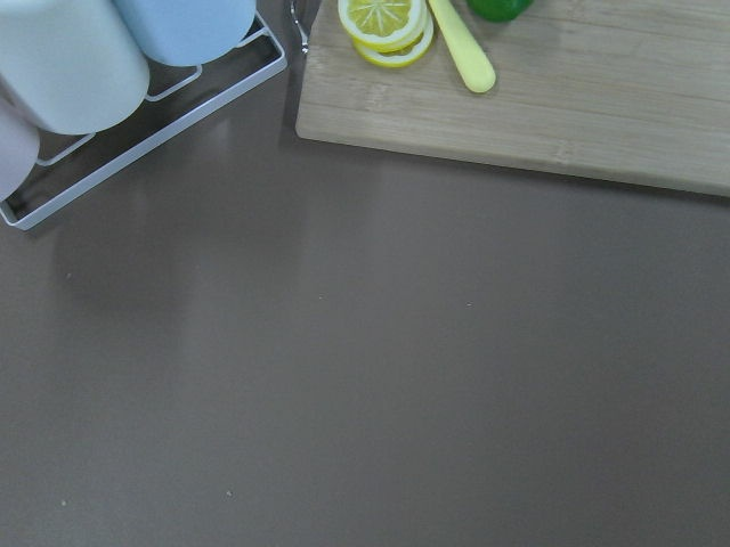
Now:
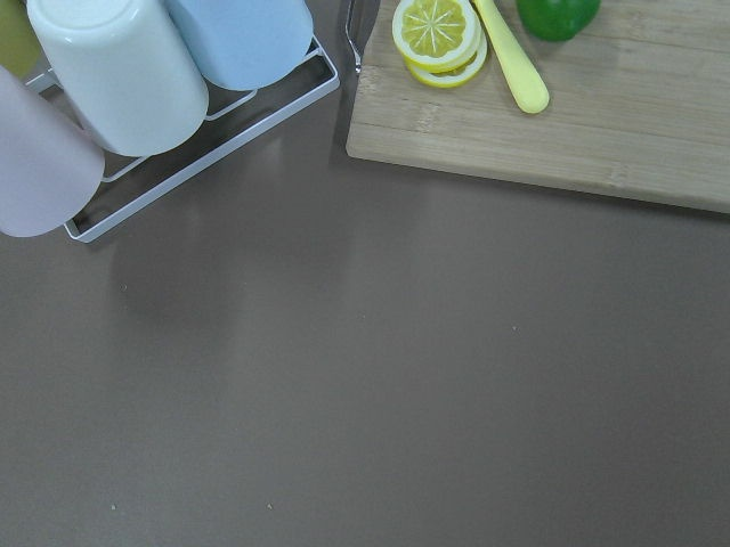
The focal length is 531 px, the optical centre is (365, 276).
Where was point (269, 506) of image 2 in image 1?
[226, 493]
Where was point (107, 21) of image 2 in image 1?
out of view
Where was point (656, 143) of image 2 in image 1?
[598, 121]
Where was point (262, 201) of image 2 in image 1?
[211, 183]
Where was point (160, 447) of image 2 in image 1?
[110, 439]
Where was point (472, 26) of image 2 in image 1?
[418, 6]
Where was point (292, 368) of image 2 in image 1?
[246, 353]
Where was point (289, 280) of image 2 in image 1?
[240, 264]
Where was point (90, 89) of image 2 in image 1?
[21, 62]
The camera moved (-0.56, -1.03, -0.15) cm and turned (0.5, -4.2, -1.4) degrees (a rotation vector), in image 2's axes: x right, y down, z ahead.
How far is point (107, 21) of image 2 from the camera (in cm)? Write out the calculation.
Same point in image 1: out of view, so can't triangulate
Depth ≈ 24.7 cm
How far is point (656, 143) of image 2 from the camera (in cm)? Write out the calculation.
Same point in image 1: (598, 121)
Lens distortion: small
Without the rotation = (598, 121) rotated by (-0.5, 4.2, 1.4) degrees = (649, 127)
Parallax in y = 127 - 143 = -16 px
Pixels from centre = 127 - 276 = -149 px
Depth = (focal length · move down - pixels from centre · move ahead) / parallax = (531 · (-1.03) - (-149) · (-0.15)) / (-16) = (-546.93 - 22.35) / (-16) = -569.28 / (-16) = 35.6 cm
